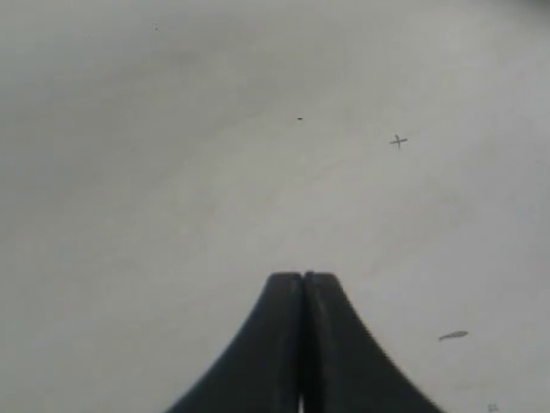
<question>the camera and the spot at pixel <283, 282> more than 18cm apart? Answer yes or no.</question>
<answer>No.</answer>
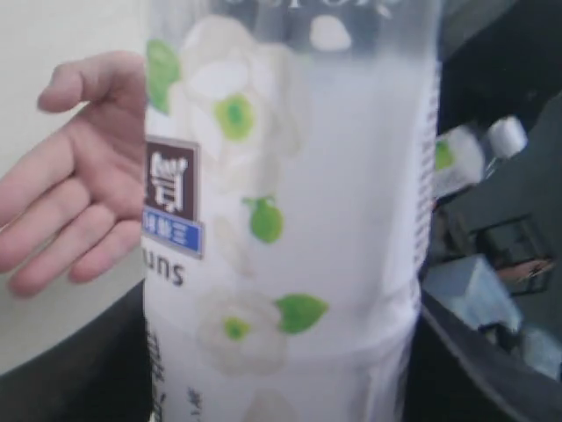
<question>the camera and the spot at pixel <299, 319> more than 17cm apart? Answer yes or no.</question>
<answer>No.</answer>
